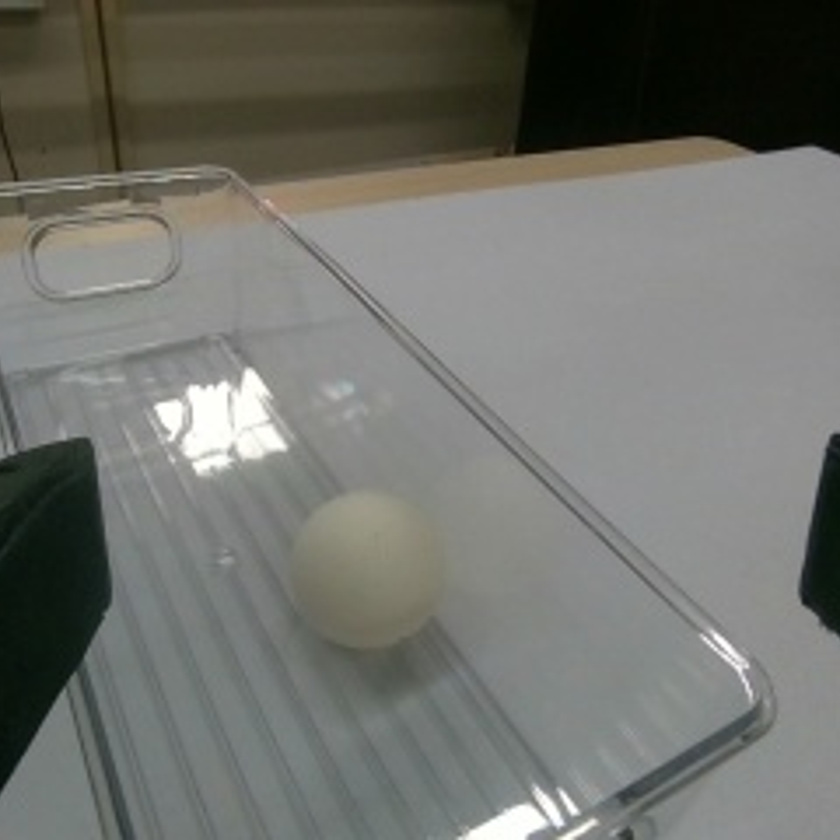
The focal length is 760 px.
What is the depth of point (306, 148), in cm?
167.1
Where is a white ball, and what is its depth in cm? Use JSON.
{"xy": [365, 554], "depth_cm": 18.5}
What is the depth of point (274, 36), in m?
1.515
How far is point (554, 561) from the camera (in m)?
0.164
